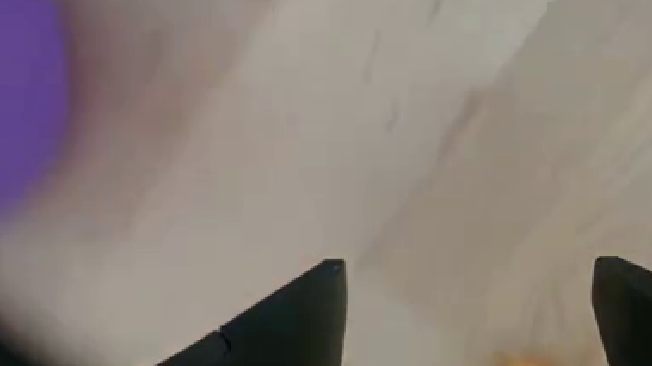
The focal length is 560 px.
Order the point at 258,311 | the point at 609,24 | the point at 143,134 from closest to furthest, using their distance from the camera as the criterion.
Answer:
1. the point at 258,311
2. the point at 609,24
3. the point at 143,134

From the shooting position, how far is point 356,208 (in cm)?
23.3

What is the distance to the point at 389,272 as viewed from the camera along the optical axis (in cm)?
23.3

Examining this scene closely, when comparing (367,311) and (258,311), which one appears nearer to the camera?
(258,311)

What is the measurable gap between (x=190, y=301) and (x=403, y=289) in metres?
0.094

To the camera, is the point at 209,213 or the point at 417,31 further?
the point at 209,213

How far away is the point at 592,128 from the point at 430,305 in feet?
0.321

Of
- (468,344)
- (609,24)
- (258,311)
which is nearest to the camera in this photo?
(258,311)

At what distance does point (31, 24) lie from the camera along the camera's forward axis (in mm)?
226

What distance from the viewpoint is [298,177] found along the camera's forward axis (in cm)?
23.7

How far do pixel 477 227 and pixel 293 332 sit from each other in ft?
0.526

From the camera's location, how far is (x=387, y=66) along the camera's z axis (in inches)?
8.80

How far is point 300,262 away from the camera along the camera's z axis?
241 millimetres

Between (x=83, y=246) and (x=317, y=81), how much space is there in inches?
5.02

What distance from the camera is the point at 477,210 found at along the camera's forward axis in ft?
0.726

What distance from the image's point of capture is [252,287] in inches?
9.74

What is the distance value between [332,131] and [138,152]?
0.279ft

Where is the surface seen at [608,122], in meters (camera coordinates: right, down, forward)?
(0.111, -0.024, 0.205)

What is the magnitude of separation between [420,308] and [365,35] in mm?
115

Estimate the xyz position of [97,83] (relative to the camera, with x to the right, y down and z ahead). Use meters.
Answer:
(-0.095, -0.042, 0.253)

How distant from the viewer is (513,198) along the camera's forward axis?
0.713ft

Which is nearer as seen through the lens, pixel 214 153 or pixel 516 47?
pixel 516 47

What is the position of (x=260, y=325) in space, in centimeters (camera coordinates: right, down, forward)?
(-0.9, 1.9, 7.8)
